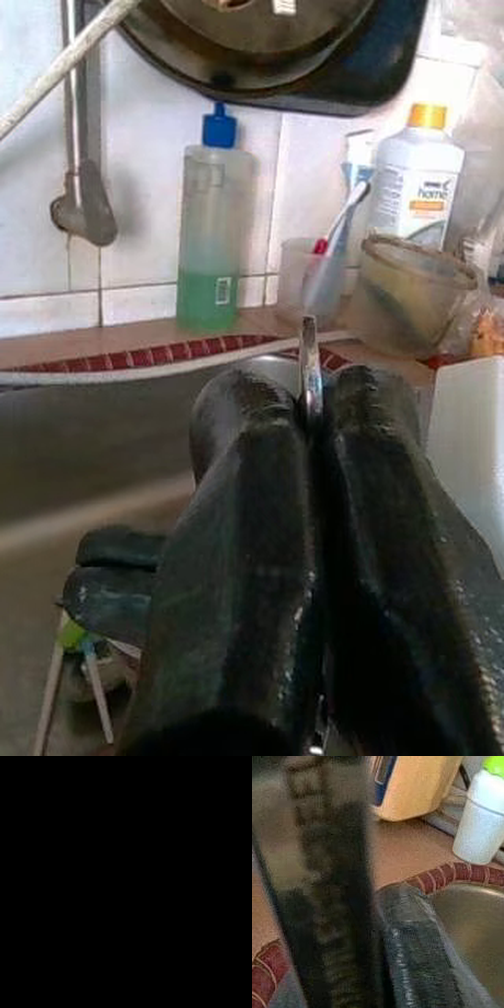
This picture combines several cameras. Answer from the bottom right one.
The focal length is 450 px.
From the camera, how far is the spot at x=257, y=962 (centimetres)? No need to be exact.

22

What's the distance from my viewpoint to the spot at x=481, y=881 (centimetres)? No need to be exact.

42

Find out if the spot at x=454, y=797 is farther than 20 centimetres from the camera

yes

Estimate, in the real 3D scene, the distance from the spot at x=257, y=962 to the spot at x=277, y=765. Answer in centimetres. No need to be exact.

19

